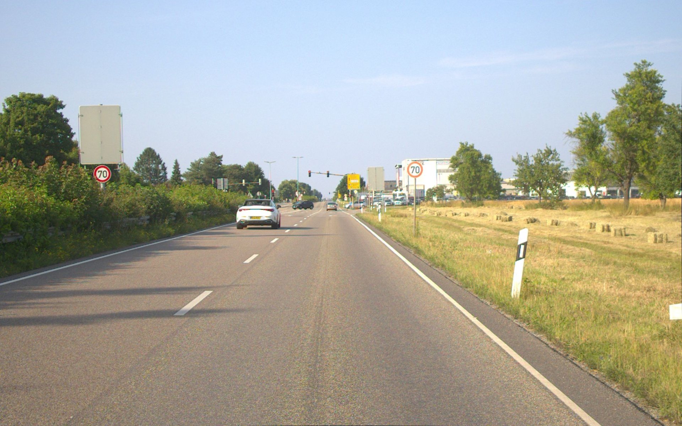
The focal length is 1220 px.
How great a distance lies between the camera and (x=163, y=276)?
22.2 m

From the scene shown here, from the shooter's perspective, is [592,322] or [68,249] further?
[68,249]

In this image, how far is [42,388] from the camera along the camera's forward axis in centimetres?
953

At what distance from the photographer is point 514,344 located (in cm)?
1250

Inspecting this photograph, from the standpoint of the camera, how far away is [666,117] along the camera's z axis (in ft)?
260

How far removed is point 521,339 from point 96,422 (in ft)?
19.6

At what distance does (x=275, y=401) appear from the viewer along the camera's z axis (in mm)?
8947

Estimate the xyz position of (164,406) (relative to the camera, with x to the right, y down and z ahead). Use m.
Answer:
(-1.26, 1.42, 8.78)

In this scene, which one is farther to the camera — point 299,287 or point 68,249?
point 68,249

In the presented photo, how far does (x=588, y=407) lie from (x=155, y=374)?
363 centimetres

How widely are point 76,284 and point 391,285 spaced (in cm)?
524

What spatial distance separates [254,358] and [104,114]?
32238 millimetres

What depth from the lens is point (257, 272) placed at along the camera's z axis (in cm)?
2369

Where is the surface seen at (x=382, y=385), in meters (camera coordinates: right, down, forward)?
(0.35, 1.40, 9.71)

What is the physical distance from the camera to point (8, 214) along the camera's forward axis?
2351 centimetres

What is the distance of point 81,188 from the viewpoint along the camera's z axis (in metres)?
32.0

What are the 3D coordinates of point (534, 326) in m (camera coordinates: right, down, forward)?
(2.35, 1.40, 14.63)

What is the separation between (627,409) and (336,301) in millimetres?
8746

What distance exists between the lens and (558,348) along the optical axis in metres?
12.2

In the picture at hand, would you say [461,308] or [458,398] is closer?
[458,398]

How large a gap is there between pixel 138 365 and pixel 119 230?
25.4 metres

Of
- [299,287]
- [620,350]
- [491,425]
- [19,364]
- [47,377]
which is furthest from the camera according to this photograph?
[299,287]

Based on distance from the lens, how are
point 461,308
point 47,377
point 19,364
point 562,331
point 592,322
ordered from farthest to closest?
point 461,308, point 592,322, point 562,331, point 19,364, point 47,377
